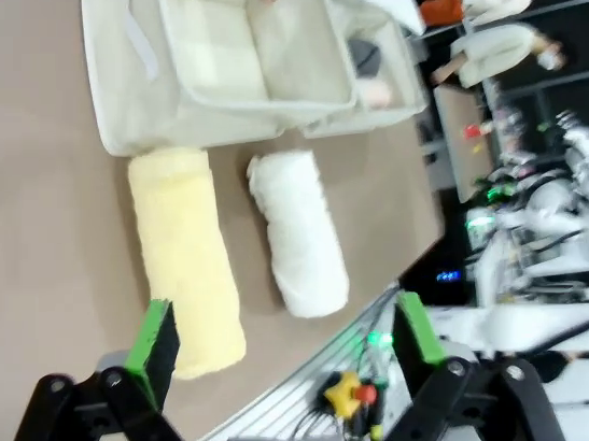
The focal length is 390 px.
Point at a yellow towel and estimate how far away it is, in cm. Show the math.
Position in the image: (185, 257)
Opposite edges: (145, 271), (226, 253)
Size in the image = √((226 − 145)² + (271 − 253)²) = 83 px
Real size ≈ 7.7 cm
Depth = focal length × real size / size in the image = 390 × 7.7 / 83 = 36.2 cm
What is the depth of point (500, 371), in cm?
8.9
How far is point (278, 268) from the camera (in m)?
0.477
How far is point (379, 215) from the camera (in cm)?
75.4
